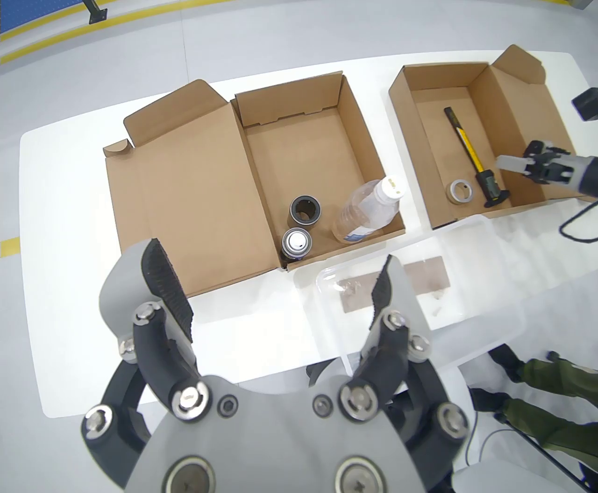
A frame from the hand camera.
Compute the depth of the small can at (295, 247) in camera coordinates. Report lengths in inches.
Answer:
Roughly 12.6 inches.
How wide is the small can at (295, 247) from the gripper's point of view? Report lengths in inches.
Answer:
Roughly 1.7 inches.
